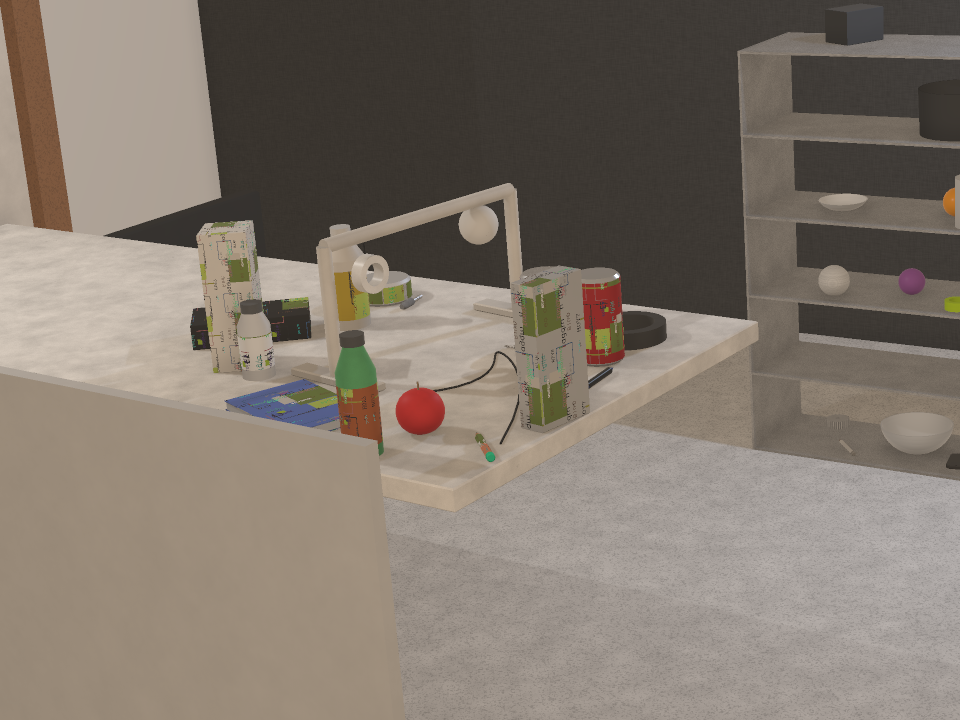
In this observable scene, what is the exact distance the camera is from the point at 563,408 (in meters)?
2.398

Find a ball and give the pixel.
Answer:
[478, 225]

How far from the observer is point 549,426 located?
2.384 metres

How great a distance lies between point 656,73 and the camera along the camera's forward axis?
16.925 feet

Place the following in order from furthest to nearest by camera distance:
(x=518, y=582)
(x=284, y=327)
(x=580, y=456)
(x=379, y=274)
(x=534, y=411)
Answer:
1. (x=580, y=456)
2. (x=518, y=582)
3. (x=284, y=327)
4. (x=379, y=274)
5. (x=534, y=411)

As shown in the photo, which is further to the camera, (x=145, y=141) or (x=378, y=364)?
(x=145, y=141)

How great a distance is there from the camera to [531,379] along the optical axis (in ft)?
7.760

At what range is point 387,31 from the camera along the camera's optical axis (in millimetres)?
5621

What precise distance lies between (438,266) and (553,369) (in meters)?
3.419

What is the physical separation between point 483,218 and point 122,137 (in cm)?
326.8

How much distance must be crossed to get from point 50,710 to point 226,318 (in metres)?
0.578

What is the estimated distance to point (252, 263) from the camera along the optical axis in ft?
8.822

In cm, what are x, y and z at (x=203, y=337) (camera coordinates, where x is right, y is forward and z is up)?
(-40.2, 282.1, 3.3)

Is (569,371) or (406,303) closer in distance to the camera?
(569,371)

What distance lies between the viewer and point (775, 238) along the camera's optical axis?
4.325 meters

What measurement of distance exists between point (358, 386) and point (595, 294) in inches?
16.28

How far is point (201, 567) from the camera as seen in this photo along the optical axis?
7.552ft

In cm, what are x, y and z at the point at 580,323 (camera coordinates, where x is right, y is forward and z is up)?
(12.4, 239.5, 4.5)
